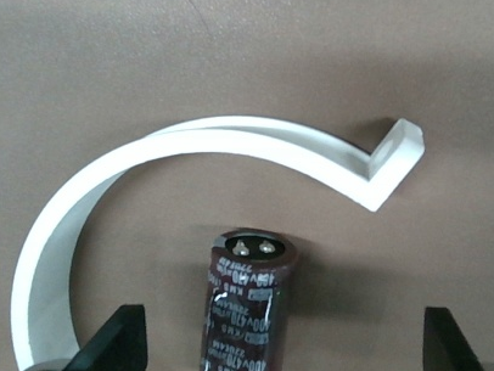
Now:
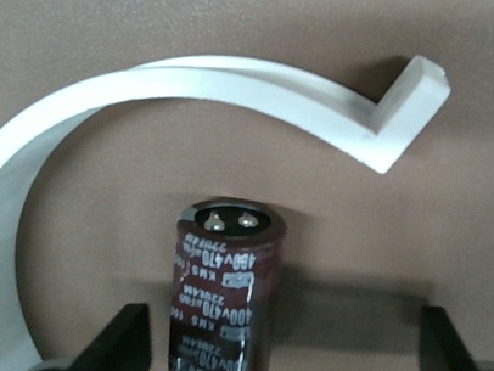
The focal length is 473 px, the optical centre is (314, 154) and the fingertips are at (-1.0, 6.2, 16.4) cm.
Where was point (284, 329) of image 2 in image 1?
[294, 338]
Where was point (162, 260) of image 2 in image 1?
[193, 279]
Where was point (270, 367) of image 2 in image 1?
[283, 370]
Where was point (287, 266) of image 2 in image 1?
[299, 284]
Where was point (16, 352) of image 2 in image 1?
[66, 354]
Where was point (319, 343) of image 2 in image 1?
[323, 350]
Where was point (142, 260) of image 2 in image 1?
[177, 280]
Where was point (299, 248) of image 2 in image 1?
[308, 269]
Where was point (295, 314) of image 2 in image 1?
[303, 325]
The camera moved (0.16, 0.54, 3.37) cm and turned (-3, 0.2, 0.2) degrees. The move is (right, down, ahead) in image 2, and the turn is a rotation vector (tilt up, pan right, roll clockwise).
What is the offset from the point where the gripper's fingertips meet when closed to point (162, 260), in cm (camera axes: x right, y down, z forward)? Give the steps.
In image 1: (193, 279)
Lens distortion: small
Without the rotation = (193, 279) rotated by (3, -0.2, -0.2) degrees = (193, 253)
Disparity in x = 193 - 162 = 31 px
Pixels from centre = 193 - 314 = -121 px
Depth = (focal length * move right - pixels from centre * move ahead) / disparity = (473 * 0.16 - (-121) * 3.37) / 31 = (75.68 - (-407.77)) / 31 = 483.45 / 31 = 15.6 cm
Right of the camera = (x - centre x) * depth / focal length = (162 - 314) * 15.6 / 473 = -5.0 cm
Down from the camera = (y - centre y) * depth / focal length = (260 - 154) * 15.6 / 473 = 3.5 cm
From the fingertips = (right, down, depth) - fingertips = (-5.0, 3.5, 15.6) - (-1.0, 6.2, 16.4) = (-4.0, -2.7, -0.8) cm
Between the fingers? no
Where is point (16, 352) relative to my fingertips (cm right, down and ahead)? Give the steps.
In image 1: (66, 354)
Lens distortion: small
Without the rotation = (66, 354) rotated by (3, -0.2, -0.2) degrees = (70, 327)
Disparity in x = 70 - 16 = 54 px
Pixels from centre = 70 - 314 = -244 px
Depth = (focal length * move right - pixels from centre * move ahead) / disparity = (473 * 0.16 - (-244) * 3.37) / 54 = (75.68 - (-822.28)) / 54 = 897.96 / 54 = 16.6 cm
Right of the camera: about -10.6 cm
Down from the camera: about 7.0 cm
From the fingertips = (right, down, depth) - fingertips = (-10.6, 7.0, 16.6) - (-1.0, 6.2, 16.4) = (-9.6, 0.8, 0.2) cm
Between the fingers? no
